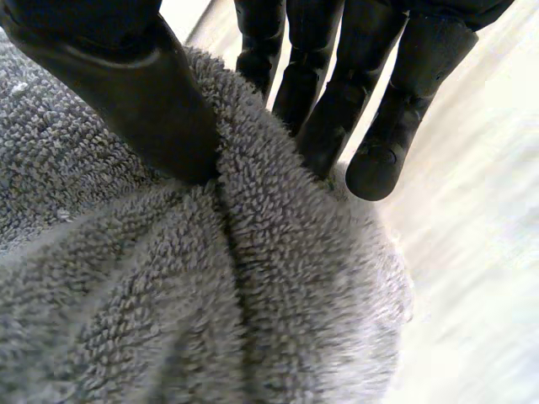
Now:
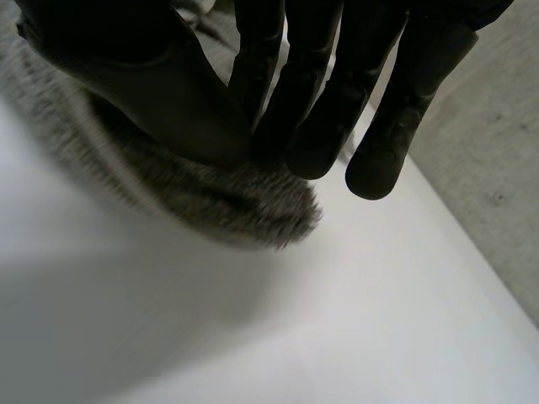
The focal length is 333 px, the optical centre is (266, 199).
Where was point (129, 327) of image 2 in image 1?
out of view
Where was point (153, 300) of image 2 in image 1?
out of view
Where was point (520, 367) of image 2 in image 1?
out of view
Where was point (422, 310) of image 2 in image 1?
out of view
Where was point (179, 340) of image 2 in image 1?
out of view
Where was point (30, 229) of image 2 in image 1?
out of view
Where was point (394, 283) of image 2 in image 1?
out of view
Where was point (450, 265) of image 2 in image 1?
out of view
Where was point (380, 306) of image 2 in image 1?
out of view
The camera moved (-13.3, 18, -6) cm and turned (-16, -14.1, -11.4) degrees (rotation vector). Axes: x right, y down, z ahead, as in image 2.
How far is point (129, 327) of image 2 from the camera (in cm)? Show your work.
In image 1: out of view, so can't triangulate
Depth by eye ≈ 10.9 cm
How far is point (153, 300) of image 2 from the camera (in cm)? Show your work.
In image 1: out of view, so can't triangulate
Depth by eye ≈ 11.9 cm
